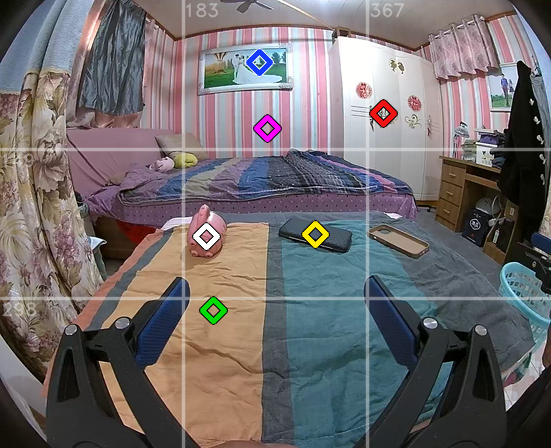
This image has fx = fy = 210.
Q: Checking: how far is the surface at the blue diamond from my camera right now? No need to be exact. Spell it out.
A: Two thousand three hundred sixty-nine millimetres.
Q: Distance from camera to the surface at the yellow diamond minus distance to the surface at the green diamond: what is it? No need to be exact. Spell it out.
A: One hundred eighty-eight millimetres.
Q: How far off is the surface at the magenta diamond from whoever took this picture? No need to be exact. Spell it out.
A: Two thousand seven hundred twenty-two millimetres.
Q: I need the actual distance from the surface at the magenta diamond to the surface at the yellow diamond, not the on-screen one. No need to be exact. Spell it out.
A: Two thousand six hundred fifteen millimetres.
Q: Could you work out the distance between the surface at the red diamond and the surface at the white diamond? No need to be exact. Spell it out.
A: Two thousand five hundred thirty-seven millimetres.
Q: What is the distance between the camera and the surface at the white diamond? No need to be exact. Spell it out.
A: Three hundred seventy-five millimetres.
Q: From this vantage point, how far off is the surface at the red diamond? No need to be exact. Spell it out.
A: Two thousand seventy millimetres.
